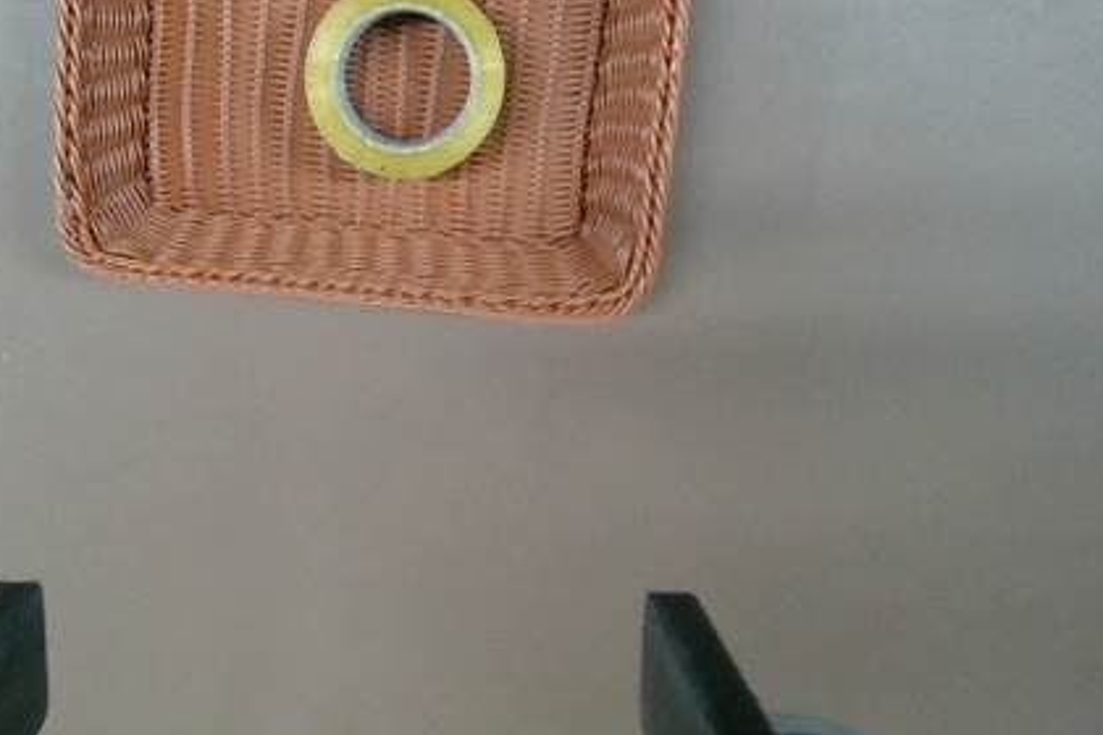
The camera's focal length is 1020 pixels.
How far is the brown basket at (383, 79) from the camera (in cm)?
56.6
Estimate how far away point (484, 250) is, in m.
0.629
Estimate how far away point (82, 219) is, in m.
0.585
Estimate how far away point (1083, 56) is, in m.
0.615
